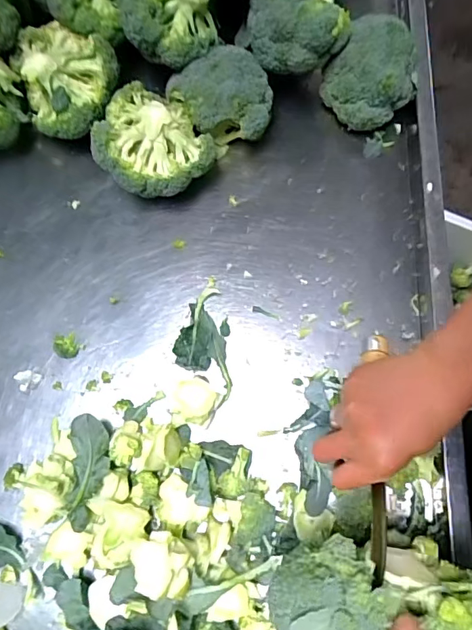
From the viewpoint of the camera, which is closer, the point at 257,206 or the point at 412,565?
the point at 412,565

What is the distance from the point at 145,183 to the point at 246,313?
18.1 centimetres

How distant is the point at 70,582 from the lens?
46.2cm

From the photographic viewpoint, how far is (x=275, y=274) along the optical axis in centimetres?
55.9

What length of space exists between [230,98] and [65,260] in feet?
0.871

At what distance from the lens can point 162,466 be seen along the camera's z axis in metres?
0.481

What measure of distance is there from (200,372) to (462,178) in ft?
4.034

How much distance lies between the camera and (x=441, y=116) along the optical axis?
4.708 feet

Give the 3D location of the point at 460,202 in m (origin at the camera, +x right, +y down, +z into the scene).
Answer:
(0.663, -0.333, 1.417)

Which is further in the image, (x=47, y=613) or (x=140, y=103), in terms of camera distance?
(x=140, y=103)

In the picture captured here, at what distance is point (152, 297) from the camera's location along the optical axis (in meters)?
0.556

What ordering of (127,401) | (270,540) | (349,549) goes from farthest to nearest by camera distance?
(127,401) → (270,540) → (349,549)

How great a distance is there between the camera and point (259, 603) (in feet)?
1.462

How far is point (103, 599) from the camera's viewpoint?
0.440m

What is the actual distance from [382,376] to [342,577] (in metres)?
0.141

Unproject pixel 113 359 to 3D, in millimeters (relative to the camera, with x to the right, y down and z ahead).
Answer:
(-137, 49, 537)

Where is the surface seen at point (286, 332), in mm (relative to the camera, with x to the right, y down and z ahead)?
(57, 19, 540)

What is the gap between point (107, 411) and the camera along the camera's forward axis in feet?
1.713

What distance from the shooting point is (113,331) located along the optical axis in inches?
21.51

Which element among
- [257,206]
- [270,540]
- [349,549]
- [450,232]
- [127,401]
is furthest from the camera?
[450,232]

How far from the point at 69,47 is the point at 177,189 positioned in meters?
0.234

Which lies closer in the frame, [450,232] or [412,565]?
[412,565]

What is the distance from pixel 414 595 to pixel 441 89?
152.7 centimetres
